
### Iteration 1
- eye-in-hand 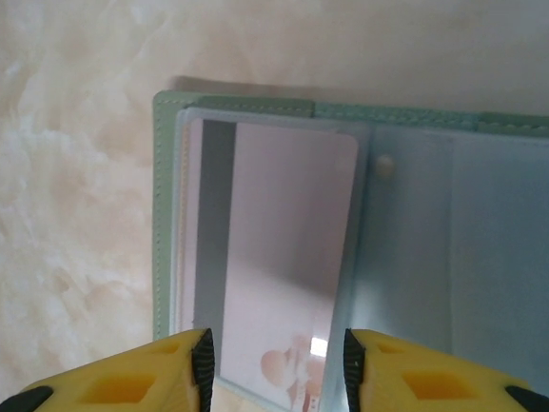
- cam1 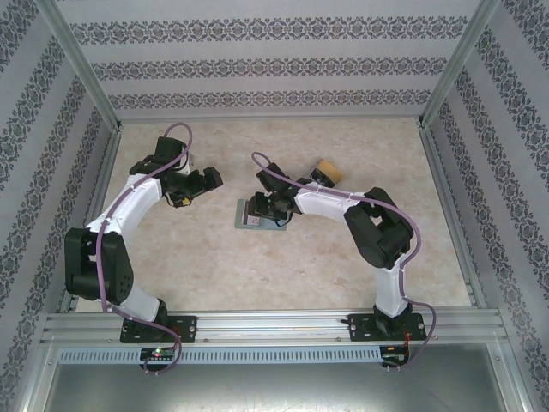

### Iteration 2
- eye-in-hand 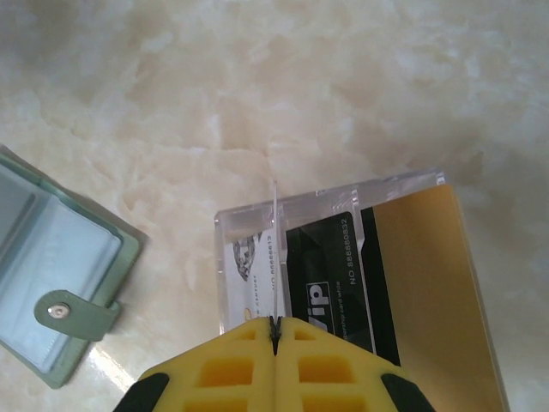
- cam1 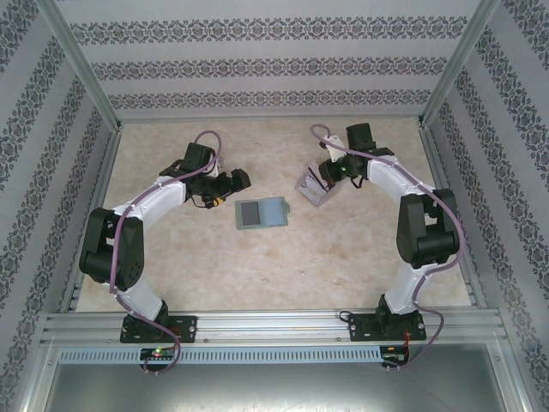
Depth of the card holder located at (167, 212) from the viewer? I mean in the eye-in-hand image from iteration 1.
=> 0.144 m
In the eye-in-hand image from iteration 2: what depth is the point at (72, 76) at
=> 0.262 m
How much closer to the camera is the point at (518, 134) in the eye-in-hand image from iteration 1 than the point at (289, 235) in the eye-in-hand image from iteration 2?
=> 0.079 m
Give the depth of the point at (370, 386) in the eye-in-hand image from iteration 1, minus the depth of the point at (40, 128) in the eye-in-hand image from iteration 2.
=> -0.188 m
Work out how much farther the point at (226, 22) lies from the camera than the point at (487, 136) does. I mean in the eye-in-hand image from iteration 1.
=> 0.038 m
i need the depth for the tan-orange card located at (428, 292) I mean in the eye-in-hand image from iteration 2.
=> 0.122 m
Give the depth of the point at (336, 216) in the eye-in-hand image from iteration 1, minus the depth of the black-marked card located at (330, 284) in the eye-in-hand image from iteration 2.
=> -0.046 m
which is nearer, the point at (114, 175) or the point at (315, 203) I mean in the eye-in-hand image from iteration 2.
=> The point at (315, 203)
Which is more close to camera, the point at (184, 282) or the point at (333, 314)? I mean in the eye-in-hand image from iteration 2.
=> The point at (333, 314)
